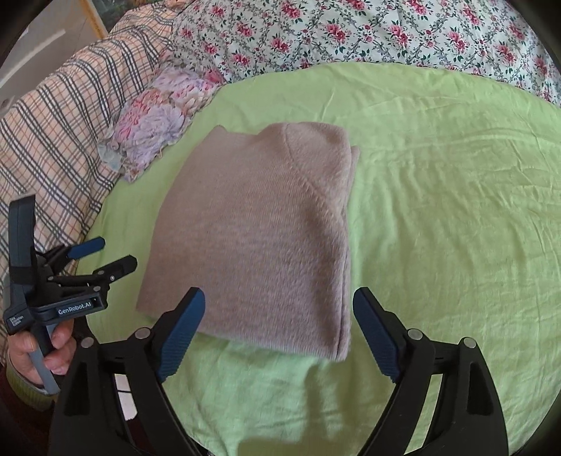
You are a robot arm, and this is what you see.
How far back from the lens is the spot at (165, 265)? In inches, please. 8 in
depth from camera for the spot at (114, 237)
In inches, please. 14 in
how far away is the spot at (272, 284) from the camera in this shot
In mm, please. 169 mm
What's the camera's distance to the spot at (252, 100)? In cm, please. 45 cm
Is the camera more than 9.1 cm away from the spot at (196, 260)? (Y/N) Y
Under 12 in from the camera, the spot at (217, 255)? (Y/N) Y
